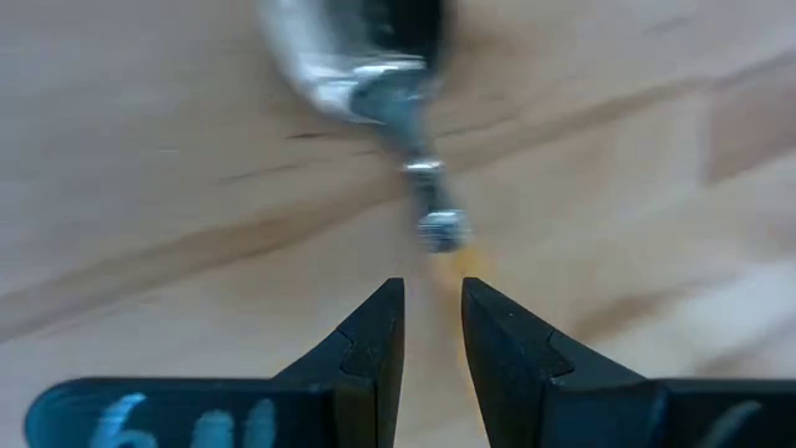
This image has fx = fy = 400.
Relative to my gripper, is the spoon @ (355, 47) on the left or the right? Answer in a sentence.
In the photo, the spoon @ (355, 47) is found to the left of the gripper.
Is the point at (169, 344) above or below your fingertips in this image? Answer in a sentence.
In the image, the point at (169, 344) is below the fingertips.
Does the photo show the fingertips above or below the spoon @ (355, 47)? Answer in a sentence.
In the photo, the fingertips are below the spoon @ (355, 47).
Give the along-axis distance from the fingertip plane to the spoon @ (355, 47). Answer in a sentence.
Along the gripper's pointing direction, the spoon @ (355, 47) lies ahead of the fingertips by 0.3 in.
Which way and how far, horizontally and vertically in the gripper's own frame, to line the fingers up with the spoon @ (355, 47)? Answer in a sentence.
The in-plane displacement from the gripper axis to the spoon @ (355, 47) amounts to 0.8 in to the left and 2.5 in up.
